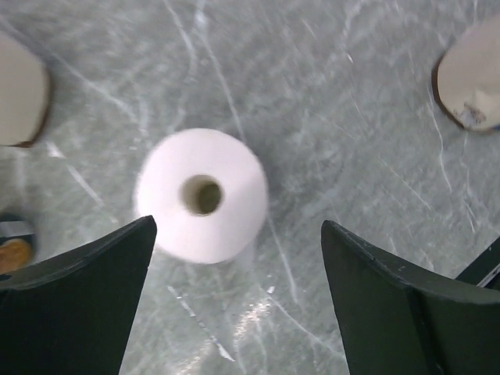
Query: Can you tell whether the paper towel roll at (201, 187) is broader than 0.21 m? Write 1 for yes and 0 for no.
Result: 0
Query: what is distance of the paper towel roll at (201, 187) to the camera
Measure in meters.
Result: About 0.274 m.
